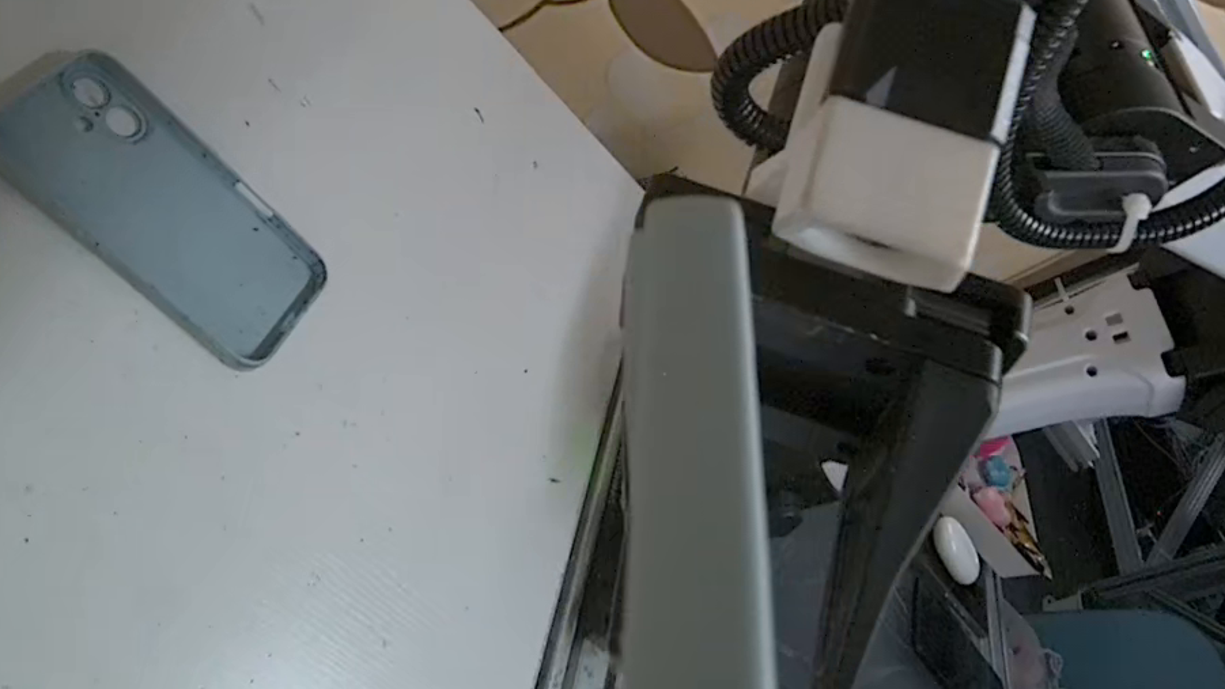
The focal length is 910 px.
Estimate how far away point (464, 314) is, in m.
0.55
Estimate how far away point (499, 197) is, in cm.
61.9
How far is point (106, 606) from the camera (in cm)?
34.8
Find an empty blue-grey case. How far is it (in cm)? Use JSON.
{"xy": [155, 211], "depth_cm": 42.4}
